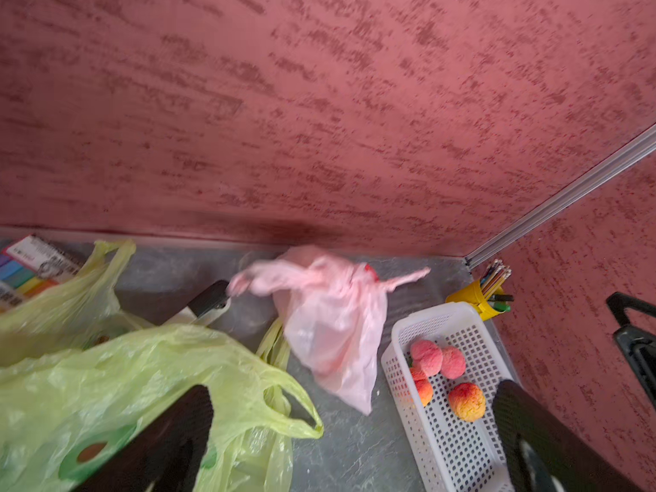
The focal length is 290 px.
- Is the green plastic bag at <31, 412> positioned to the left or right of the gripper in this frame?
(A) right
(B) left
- B
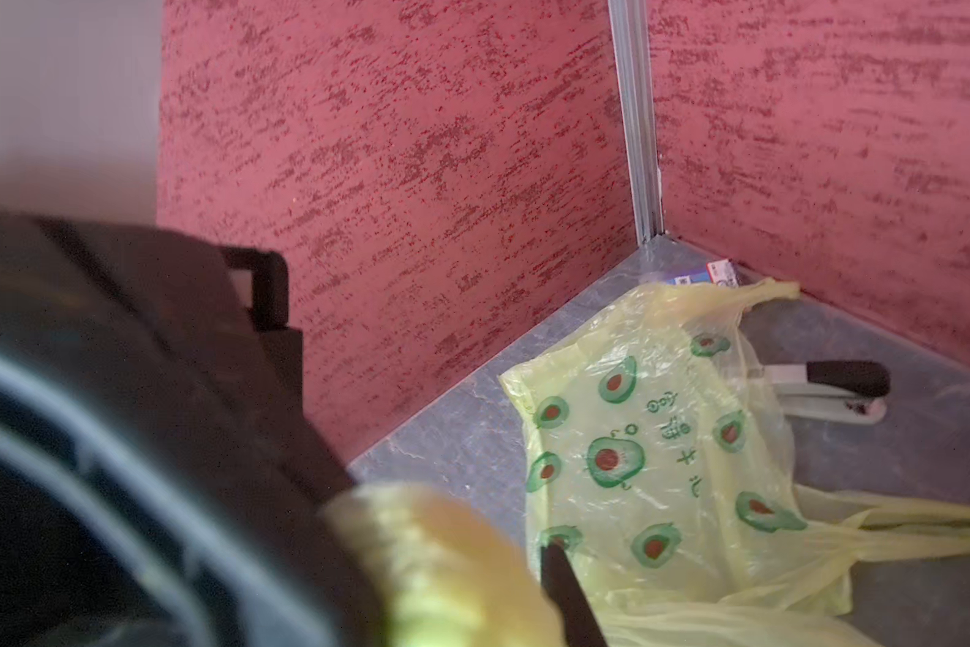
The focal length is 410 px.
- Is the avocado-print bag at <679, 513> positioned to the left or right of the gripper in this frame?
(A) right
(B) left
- A
